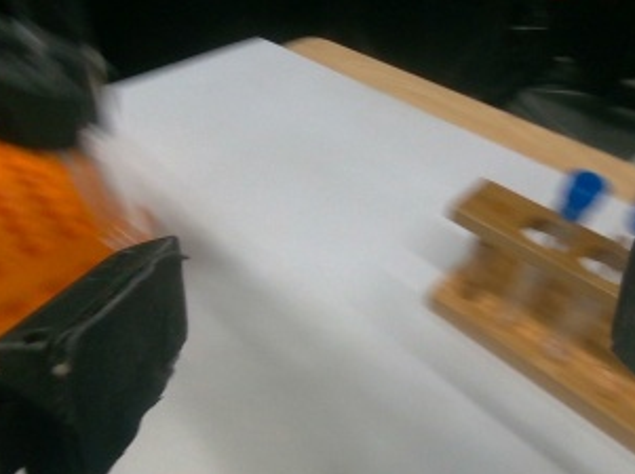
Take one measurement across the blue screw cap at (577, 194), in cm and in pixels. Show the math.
Physical size ≈ 2.1 cm
Edges: (561, 213), (596, 173)
Size in pixels = √((596 - 561)² + (213 - 173)²) = 53 px
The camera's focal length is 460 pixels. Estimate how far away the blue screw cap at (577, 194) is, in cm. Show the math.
Depth = focal length · physical size / size in pixels = 460 · 2.1 / 53 = 18.2 cm
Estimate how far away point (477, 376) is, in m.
0.258
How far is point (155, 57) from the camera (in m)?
1.052
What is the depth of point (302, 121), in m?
0.456
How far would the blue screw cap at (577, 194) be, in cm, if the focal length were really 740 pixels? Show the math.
Depth = focal length · physical size / size in pixels = 740 · 2.1 / 53 = 29.3 cm
